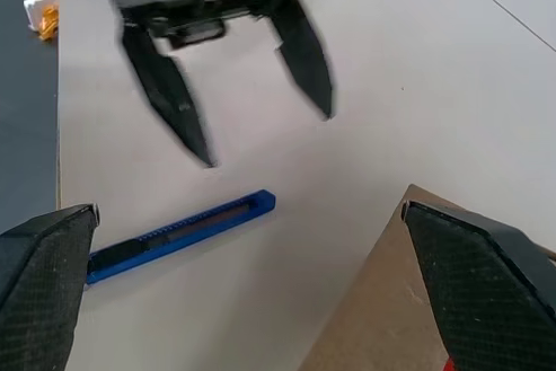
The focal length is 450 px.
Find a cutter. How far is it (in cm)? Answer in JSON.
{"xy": [181, 235], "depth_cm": 23.7}
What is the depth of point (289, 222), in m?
0.246
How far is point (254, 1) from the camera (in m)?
0.230
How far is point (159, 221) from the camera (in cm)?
24.7
